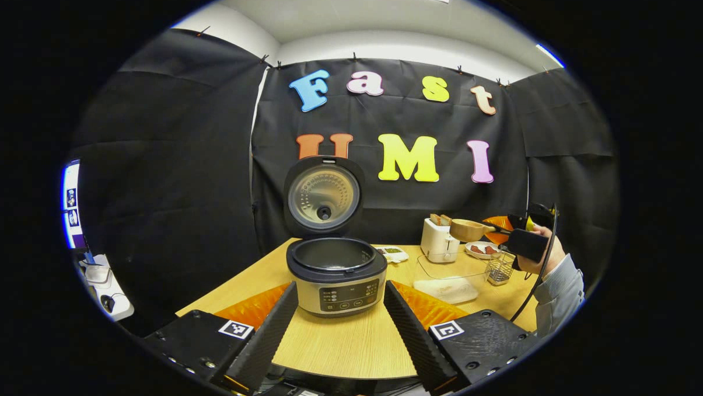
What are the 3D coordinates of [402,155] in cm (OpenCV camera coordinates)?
(27.8, -26.4, 96.0)

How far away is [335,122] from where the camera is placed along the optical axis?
995 mm

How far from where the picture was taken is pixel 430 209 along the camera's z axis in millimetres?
924

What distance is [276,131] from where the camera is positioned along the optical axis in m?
1.01

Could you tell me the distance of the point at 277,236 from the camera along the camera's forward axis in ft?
3.36

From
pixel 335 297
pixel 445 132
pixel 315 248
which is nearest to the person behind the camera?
pixel 335 297

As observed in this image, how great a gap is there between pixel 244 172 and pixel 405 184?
3.005 feet

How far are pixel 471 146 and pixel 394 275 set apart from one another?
2.949ft

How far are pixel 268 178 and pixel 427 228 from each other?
88.8 centimetres

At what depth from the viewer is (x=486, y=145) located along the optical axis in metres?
0.85

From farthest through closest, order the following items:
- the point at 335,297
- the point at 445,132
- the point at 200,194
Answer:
the point at 445,132
the point at 200,194
the point at 335,297

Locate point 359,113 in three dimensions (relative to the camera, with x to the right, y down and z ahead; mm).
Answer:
(46, -563, 987)

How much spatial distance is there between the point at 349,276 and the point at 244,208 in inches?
35.32

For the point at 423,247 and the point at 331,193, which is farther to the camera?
the point at 423,247

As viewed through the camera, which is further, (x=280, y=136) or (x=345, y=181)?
(x=280, y=136)

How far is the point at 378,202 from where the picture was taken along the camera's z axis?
965mm

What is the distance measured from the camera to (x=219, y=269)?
763 millimetres

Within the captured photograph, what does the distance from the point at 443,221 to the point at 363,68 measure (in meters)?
1.18

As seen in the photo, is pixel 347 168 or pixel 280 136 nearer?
pixel 347 168

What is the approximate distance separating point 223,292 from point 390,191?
0.88 meters

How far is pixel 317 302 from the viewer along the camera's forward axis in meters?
0.32

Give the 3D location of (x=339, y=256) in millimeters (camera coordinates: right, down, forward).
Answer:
(-30, 162, 437)

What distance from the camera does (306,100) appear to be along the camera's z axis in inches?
39.35
